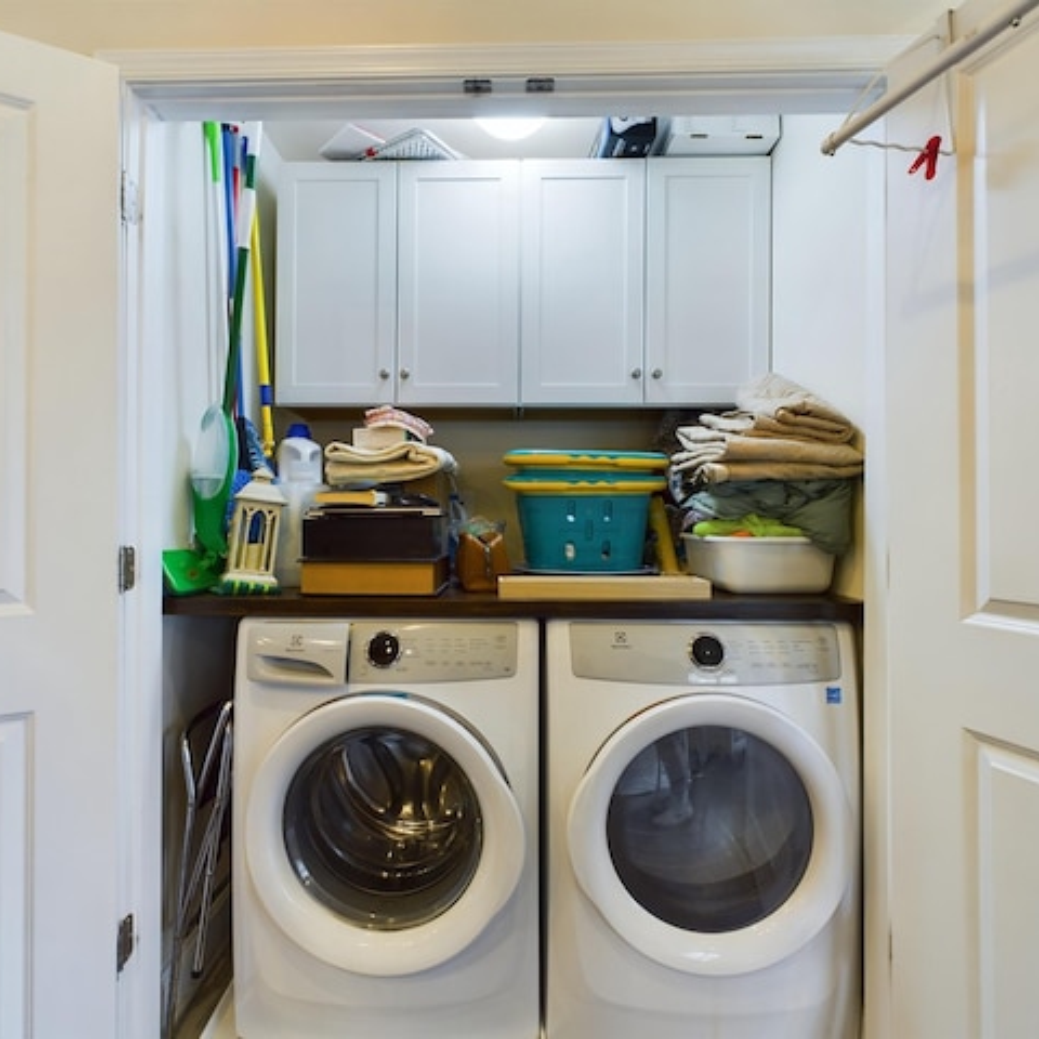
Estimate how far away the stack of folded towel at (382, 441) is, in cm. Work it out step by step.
Edge pixels: (324, 468), (454, 456)
Real size ≈ 30.8 cm
Size in the image = √((454 − 324)² + (468 − 456)²) = 131 px
Focal length ≈ 580 px
Distance = focal length × real size / size in the image = 580 × 30.8 / 131 = 136.4 cm
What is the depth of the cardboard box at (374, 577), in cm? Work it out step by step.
Edge pixels: (299, 579), (448, 577)
Real size ≈ 32.7 cm
Size in the image = √((448 − 299)² + (579 − 577)²) = 149 px
Distance = focal length × real size / size in the image = 580 × 32.7 / 149 = 127.3 cm
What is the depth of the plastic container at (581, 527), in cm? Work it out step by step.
Edge pixels: (518, 527), (648, 527)
Real size ≈ 31.5 cm
Size in the image = 648 − 518 = 130 px
Distance = focal length × real size / size in the image = 580 × 31.5 / 130 = 140.5 cm
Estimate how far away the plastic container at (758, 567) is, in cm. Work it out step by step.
Edge pixels: (685, 560), (835, 564)
Real size ≈ 32.9 cm
Size in the image = √((835 − 685)² + (564 − 560)²) = 150 px
Distance = focal length × real size / size in the image = 580 × 32.9 / 150 = 127.2 cm
